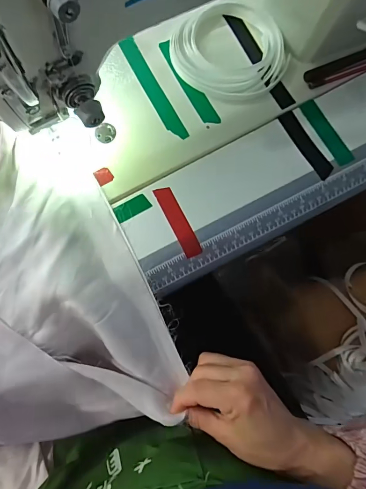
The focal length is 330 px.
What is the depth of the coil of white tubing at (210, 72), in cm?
35.0
